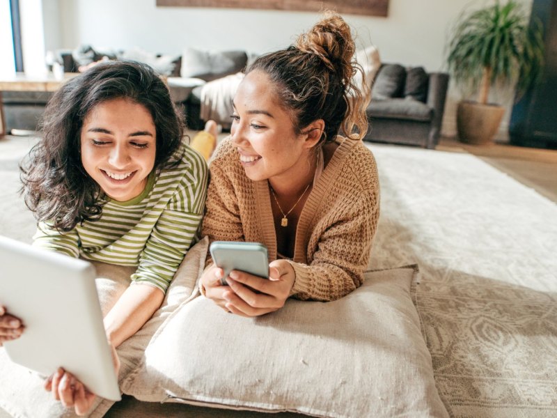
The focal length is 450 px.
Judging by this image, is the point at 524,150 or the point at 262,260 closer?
the point at 262,260

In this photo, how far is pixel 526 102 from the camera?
196 inches

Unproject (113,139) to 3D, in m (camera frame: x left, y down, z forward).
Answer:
(0.39, -0.16, 1.06)

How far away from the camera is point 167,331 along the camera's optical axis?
0.99m

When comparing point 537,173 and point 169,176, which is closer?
point 169,176

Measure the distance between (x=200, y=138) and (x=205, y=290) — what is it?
67.7 inches

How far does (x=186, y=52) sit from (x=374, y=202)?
169 inches

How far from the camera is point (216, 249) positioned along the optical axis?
830 millimetres

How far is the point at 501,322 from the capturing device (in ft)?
4.55

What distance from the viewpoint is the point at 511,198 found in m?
2.82

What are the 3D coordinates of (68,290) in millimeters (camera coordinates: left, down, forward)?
(293, 113, 627)

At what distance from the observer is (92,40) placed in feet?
18.1

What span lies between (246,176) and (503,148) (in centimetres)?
453

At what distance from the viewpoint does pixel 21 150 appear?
11.2 feet

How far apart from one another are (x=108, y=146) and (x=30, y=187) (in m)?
0.31

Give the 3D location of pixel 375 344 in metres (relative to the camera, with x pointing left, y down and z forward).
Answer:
(-0.20, 0.28, 0.94)

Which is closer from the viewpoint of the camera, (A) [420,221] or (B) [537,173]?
(A) [420,221]

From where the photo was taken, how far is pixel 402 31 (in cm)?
523

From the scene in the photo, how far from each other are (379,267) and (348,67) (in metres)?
0.84

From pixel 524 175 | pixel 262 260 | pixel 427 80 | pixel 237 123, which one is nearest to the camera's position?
pixel 262 260

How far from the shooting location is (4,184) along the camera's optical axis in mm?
2564

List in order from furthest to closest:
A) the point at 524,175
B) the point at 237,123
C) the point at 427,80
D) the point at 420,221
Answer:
the point at 427,80, the point at 524,175, the point at 420,221, the point at 237,123

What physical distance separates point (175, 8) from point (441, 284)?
4907 millimetres
